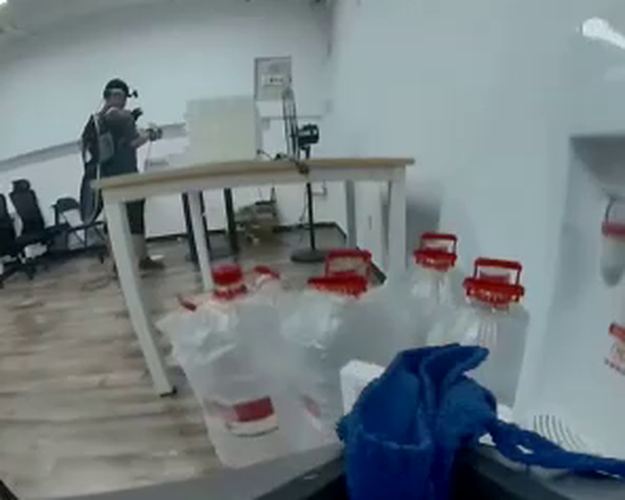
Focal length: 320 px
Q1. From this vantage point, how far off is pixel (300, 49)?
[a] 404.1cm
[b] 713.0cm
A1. a

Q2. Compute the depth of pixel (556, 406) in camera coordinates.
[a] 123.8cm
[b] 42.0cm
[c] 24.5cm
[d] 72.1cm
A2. c

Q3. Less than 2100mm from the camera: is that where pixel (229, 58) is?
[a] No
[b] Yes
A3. a

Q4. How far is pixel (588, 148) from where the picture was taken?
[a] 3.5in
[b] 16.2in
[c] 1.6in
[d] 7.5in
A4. d

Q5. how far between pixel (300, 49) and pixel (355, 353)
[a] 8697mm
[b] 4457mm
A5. b

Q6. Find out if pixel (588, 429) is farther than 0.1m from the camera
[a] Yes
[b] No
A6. a

